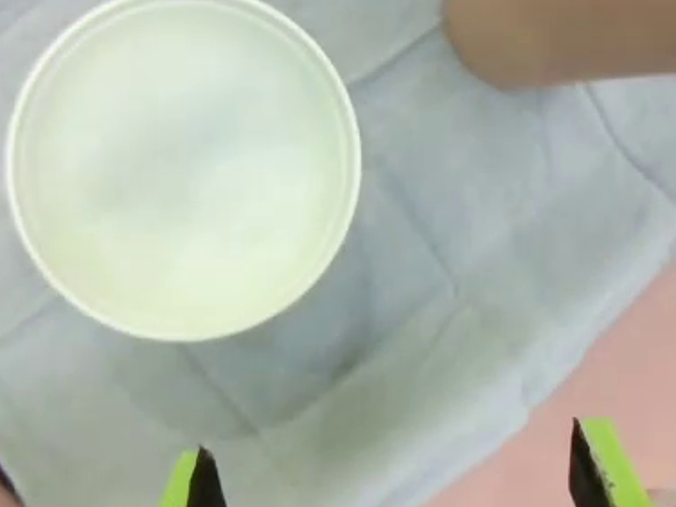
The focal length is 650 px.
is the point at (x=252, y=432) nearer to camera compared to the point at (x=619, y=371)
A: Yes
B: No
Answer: A: Yes
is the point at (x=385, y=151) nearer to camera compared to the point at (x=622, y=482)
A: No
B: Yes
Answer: A: No
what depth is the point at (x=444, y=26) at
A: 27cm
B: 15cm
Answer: A: 27cm
